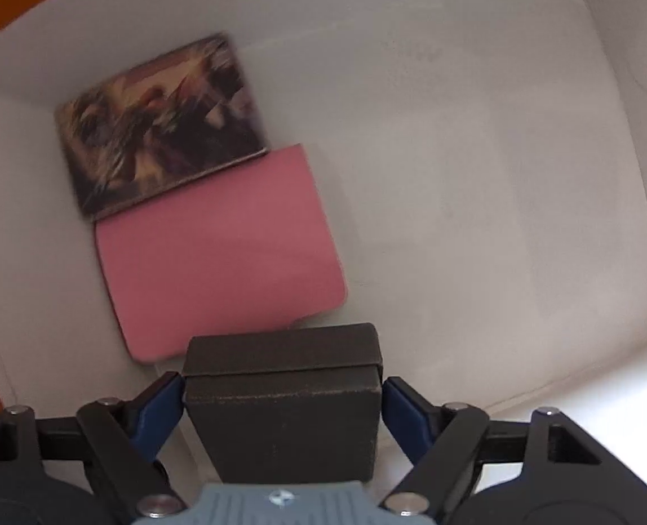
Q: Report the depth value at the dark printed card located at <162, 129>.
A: 0.145 m
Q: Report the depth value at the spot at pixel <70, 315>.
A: 0.129 m
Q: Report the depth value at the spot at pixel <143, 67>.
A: 0.141 m
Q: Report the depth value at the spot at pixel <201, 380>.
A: 0.113 m
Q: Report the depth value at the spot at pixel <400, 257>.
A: 0.162 m
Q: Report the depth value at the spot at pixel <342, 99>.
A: 0.159 m
